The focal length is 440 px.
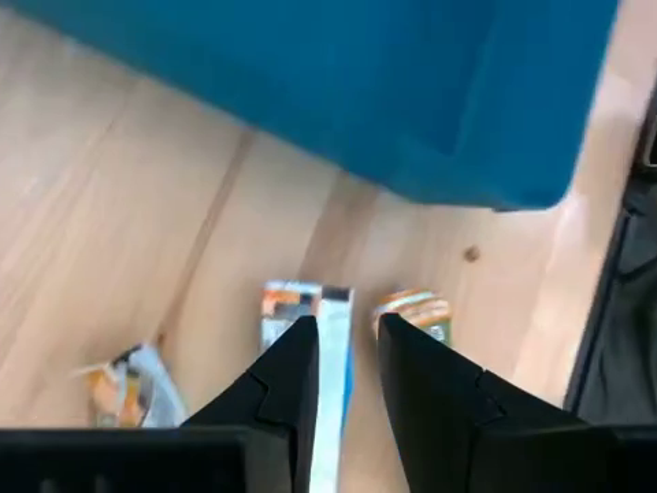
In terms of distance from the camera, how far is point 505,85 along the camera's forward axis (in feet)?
0.736

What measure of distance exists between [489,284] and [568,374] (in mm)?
84

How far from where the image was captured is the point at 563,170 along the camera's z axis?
6.95 inches

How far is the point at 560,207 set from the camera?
0.267 m

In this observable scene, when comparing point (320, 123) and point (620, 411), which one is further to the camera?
point (620, 411)

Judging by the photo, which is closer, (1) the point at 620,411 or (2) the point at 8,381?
(2) the point at 8,381

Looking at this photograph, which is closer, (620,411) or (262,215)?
(262,215)

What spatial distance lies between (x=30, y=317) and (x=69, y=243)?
0.030 m

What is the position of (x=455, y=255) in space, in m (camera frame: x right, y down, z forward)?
(0.066, 0.005, 0.235)

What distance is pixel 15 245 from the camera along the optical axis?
0.155 metres

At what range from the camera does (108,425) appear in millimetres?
160

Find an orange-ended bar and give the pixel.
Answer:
[416,314]

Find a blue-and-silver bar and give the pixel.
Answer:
(327, 359)

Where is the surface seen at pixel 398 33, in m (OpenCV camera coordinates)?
(0.035, -0.105, 0.222)

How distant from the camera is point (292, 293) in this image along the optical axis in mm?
180

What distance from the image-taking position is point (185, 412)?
0.583 feet

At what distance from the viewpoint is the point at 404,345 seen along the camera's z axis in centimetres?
8.7

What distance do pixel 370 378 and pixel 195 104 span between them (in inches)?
5.81

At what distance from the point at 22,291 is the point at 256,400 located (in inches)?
5.40
